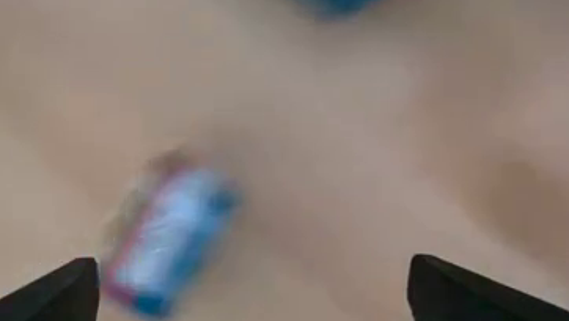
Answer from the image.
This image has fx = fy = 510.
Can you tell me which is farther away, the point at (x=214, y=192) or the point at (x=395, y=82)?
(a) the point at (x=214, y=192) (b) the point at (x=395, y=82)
b
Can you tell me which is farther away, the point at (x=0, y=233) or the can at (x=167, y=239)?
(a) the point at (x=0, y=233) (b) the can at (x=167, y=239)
a
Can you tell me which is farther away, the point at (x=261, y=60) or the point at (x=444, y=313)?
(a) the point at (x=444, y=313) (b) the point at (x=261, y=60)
b
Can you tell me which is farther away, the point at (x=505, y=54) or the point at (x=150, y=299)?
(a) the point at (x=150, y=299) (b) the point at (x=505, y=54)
b
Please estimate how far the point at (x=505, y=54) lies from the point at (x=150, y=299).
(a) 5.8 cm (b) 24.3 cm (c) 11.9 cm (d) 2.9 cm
b
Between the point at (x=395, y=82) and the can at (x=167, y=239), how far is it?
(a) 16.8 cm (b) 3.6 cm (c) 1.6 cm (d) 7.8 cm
a
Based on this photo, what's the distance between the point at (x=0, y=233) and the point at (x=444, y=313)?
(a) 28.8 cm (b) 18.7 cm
a
